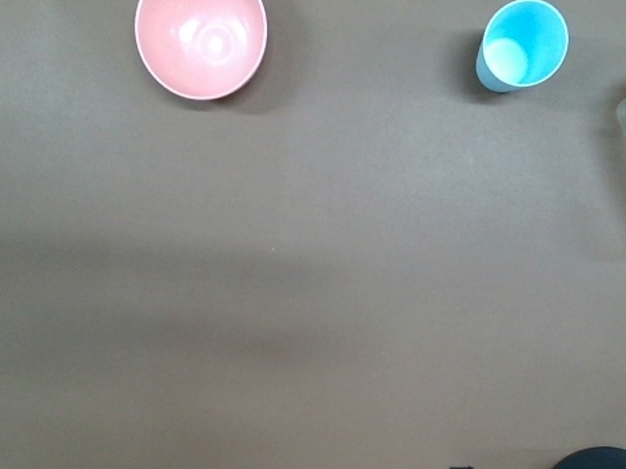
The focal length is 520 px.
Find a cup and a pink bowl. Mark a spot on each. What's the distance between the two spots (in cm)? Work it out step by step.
Cup: pixel (526, 37), depth ≈ 52.3 cm
Pink bowl: pixel (200, 24), depth ≈ 54.8 cm
Offset in the image plane ≈ 34.0 cm
Depth offset = 54.8 − 52.3 = 2.5 cm
Distance = √(offset in the image plane² + depth offset²) = √(34.0² + 2.5²) = 34.1 cm
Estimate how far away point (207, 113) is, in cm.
57.6
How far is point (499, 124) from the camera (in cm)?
55.7
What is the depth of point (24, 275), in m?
0.625
